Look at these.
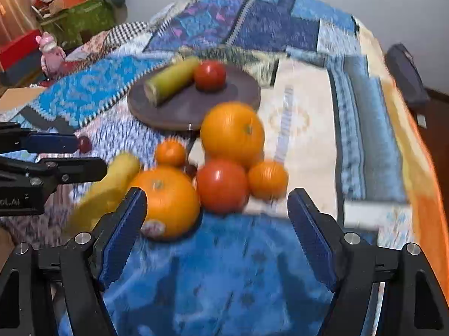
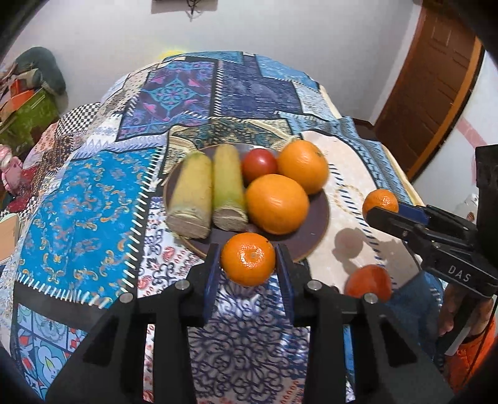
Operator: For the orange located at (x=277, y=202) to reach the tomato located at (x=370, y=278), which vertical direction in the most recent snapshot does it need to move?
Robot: Down.
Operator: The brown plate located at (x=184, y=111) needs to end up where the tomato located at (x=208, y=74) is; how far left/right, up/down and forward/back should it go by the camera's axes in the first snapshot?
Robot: 33 mm right, 57 mm up, 18 mm forward.
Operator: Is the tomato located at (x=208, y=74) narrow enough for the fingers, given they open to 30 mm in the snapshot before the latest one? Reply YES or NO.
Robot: NO.
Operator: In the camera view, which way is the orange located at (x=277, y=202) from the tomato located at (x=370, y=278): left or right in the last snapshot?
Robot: Left.
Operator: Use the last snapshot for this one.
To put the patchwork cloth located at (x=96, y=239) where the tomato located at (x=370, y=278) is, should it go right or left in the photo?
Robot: Right.
